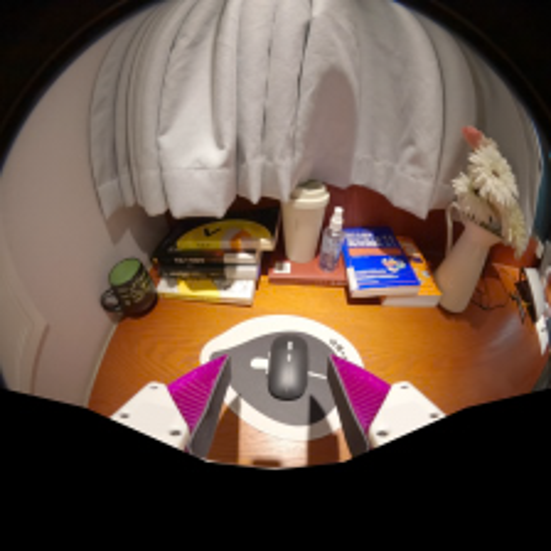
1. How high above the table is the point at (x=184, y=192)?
It's 230 mm up.
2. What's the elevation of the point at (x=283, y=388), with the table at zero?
Its height is 32 mm.
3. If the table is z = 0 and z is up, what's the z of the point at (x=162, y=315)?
Its height is 0 mm.
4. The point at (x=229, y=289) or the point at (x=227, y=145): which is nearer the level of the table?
The point at (x=229, y=289) is lower.
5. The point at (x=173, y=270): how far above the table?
It's 48 mm up.
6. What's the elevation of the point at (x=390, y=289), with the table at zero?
It's 50 mm up.
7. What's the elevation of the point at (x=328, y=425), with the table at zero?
It's 0 mm up.
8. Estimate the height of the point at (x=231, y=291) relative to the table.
Its height is 25 mm.
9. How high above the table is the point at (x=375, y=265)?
Its height is 52 mm.
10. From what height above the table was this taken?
The camera is at 325 mm.
